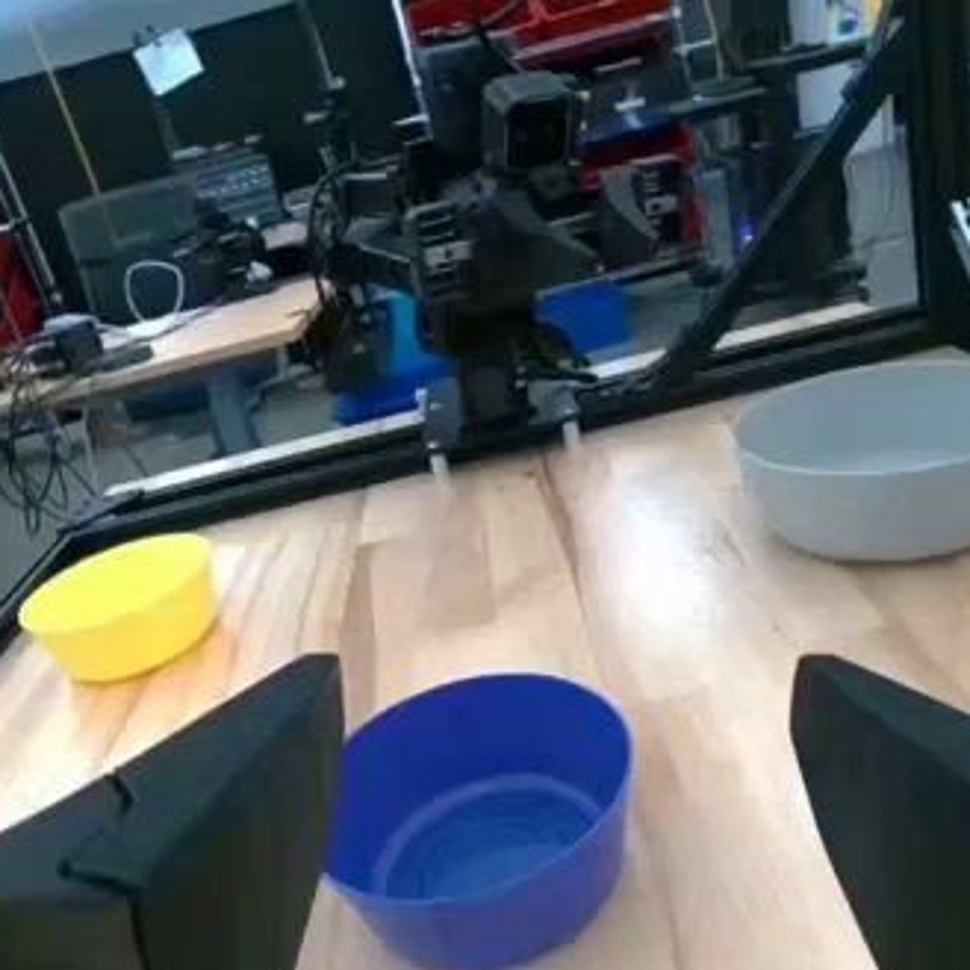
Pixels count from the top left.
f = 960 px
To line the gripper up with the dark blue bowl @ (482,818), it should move 1.4 centimeters to the left and 17.7 centimeters down.
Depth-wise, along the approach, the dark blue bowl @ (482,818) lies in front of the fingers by 22.0 centimeters.
